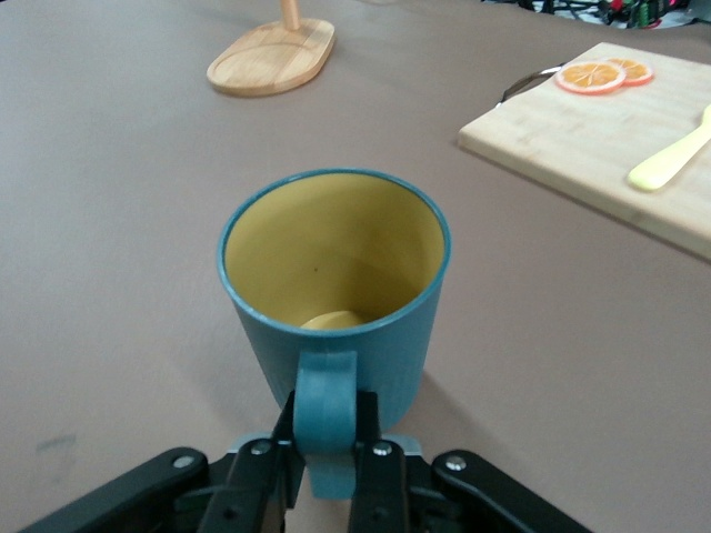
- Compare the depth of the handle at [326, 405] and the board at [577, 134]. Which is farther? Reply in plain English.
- Of the handle at [326, 405] and the board at [577, 134], the more remote from the camera is the board.
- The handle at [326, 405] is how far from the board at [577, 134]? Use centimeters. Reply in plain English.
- The distance separating the board at [577, 134] and the handle at [326, 405] is roughly 32.9 cm.
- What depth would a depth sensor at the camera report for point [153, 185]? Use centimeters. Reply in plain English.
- Point [153, 185] lies at roughly 37.7 cm from the camera.
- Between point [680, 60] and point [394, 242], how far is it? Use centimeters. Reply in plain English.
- The Euclidean distance from point [394, 242] to point [680, 60] measures 42.9 cm.
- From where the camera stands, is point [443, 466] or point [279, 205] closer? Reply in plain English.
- Of point [443, 466] and point [279, 205], the camera is closer to point [443, 466].
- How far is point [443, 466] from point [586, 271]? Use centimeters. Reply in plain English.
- Between point [443, 466] and point [586, 271], the distance is 20.8 cm.
